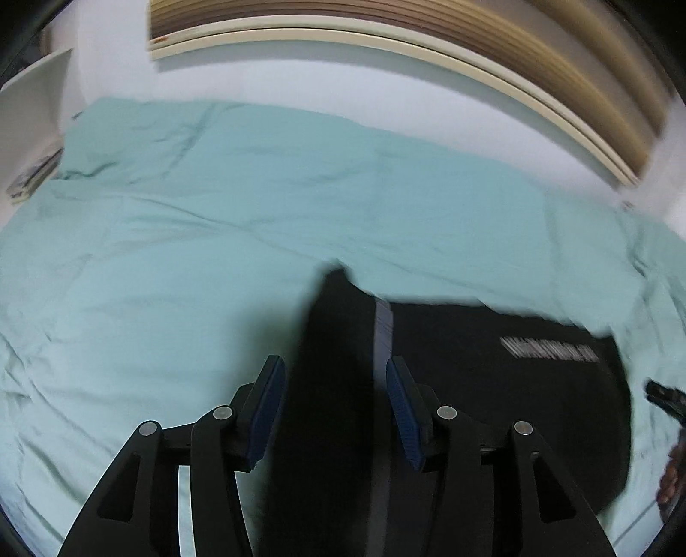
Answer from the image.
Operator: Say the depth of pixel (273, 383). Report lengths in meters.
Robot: 0.101 meters
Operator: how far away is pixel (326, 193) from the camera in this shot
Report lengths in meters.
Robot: 0.363 meters
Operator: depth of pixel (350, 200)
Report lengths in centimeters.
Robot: 36.8 centimeters
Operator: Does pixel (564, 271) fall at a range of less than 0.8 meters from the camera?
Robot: yes
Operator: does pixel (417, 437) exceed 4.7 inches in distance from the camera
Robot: no
